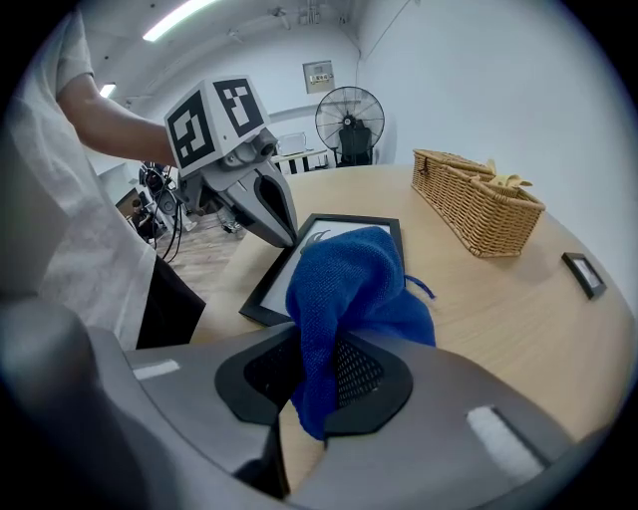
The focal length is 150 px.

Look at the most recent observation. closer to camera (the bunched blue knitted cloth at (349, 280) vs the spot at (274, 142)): The bunched blue knitted cloth at (349, 280).
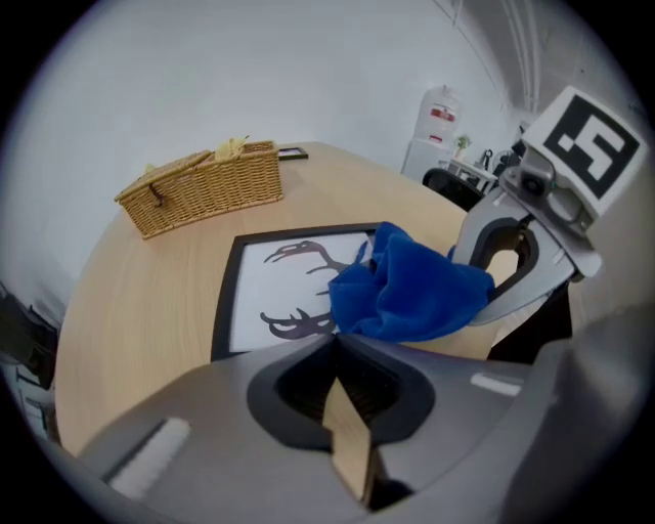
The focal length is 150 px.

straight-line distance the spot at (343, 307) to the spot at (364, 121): 1.150 meters.
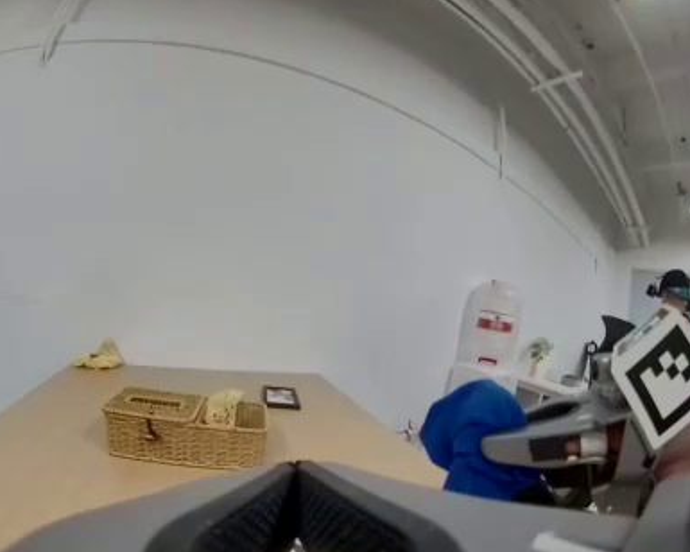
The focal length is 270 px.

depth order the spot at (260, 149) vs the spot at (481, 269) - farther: The spot at (481, 269).
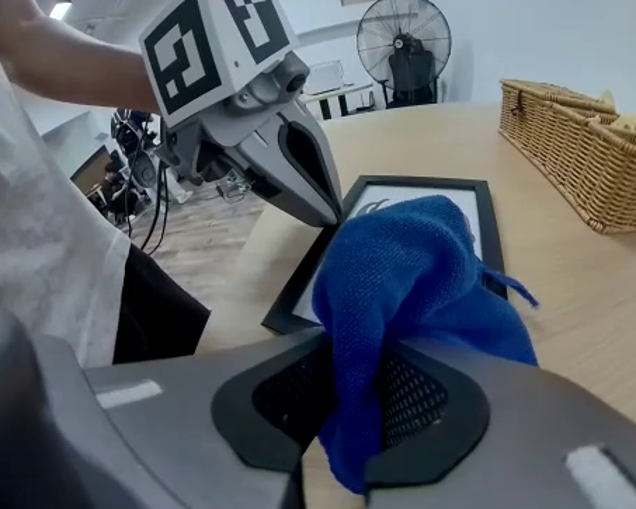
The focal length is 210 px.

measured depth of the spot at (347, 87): 1.446 meters.
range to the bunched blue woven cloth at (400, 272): 0.089 meters.
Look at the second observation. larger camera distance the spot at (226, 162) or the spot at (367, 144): The spot at (367, 144).
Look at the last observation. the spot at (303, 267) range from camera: 0.177 meters.
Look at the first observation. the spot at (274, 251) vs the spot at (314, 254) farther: The spot at (274, 251).
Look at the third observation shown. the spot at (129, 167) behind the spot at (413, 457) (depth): 0.276 meters.
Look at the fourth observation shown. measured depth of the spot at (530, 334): 0.086 meters.
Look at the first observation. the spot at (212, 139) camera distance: 0.082 meters.
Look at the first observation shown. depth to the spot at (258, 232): 0.172 meters.
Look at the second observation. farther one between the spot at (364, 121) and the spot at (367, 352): The spot at (364, 121).
